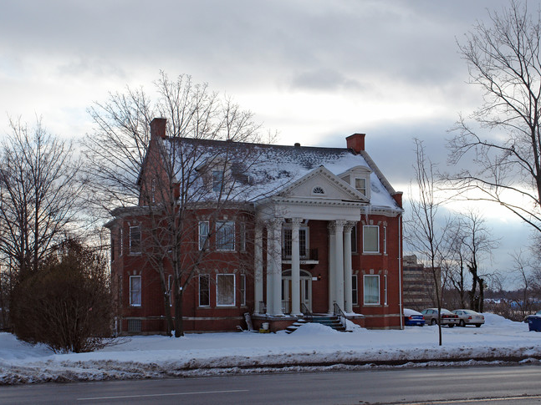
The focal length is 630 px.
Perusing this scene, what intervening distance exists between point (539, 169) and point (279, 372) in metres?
13.7

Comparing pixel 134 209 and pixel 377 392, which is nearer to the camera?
pixel 377 392

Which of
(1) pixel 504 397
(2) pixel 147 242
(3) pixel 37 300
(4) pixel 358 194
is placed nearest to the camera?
(1) pixel 504 397

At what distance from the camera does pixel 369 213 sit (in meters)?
37.4

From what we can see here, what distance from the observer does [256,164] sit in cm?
3337

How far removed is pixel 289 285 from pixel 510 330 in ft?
43.6

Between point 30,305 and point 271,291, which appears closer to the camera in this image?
point 30,305

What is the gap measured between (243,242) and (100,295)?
8.82 meters

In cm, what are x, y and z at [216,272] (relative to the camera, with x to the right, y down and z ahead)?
(-287, 376, 3387)

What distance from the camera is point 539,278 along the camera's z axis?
68144mm

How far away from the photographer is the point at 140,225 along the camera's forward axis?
29105mm

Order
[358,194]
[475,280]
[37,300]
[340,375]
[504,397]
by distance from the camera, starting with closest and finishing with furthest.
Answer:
1. [504,397]
2. [340,375]
3. [37,300]
4. [358,194]
5. [475,280]

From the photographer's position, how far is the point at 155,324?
34090mm

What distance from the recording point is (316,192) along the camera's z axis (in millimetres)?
34158

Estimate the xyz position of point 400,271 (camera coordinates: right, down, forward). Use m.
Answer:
(7.90, 4.23, 38.57)

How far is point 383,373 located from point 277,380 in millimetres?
3164

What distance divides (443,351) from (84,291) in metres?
11.8

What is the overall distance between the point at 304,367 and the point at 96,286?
7.50m

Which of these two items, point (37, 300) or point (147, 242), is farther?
point (147, 242)

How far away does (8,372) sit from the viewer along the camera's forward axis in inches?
596

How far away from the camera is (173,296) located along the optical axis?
110ft

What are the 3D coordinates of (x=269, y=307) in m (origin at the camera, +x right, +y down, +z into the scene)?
(-0.04, 5.64, 33.87)

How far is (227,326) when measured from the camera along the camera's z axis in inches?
1345
